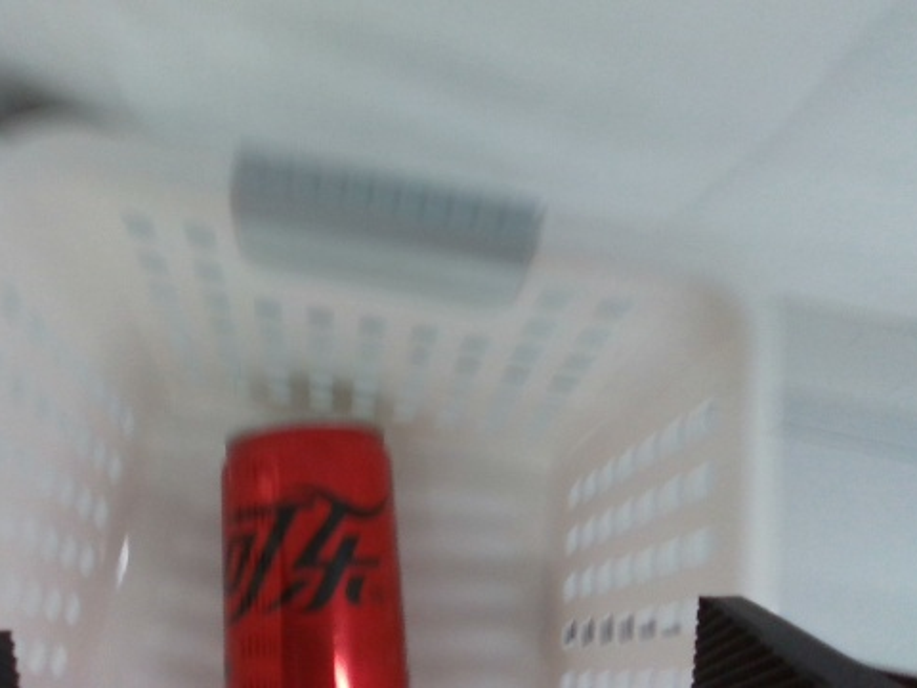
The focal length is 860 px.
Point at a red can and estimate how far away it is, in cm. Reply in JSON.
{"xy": [308, 555], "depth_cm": 25.8}
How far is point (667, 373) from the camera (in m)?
0.26
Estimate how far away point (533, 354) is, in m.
0.27
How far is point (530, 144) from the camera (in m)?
0.27
